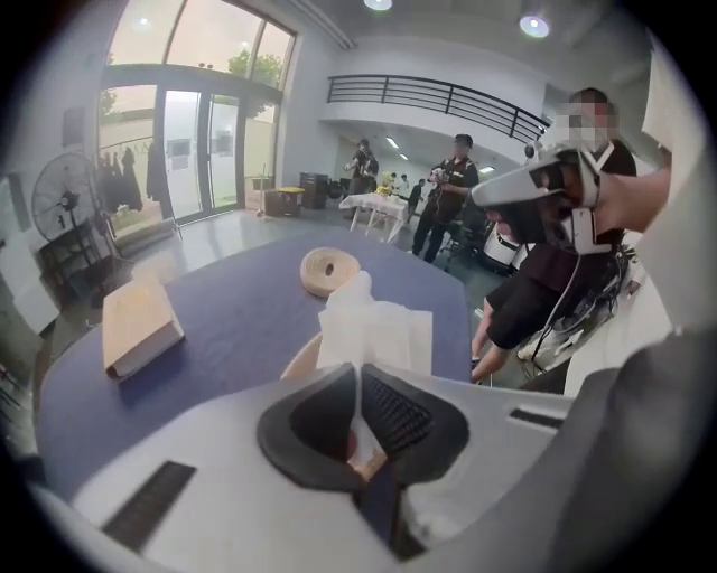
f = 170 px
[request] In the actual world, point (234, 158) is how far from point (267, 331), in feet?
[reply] about 13.9ft
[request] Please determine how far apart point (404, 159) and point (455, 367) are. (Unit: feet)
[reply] about 21.9ft
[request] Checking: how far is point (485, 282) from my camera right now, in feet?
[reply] about 8.2ft
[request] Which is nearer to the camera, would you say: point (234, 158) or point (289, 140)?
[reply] point (234, 158)
